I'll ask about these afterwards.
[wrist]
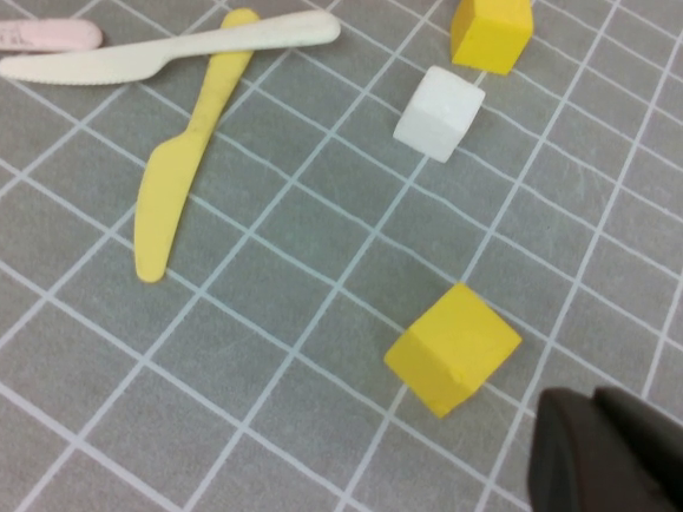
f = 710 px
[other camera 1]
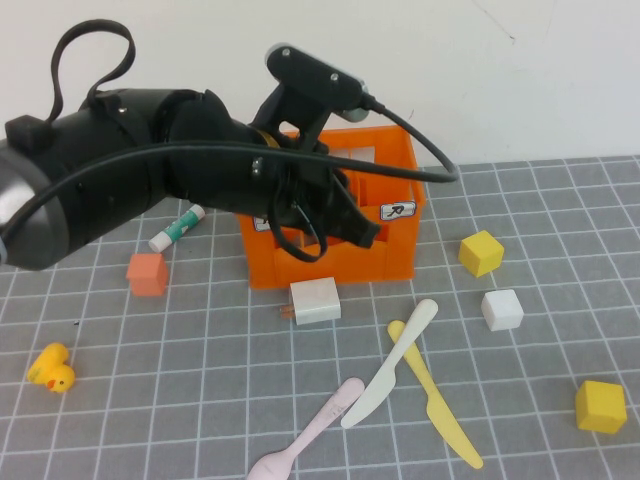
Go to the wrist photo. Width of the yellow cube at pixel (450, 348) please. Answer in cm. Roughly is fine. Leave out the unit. 5
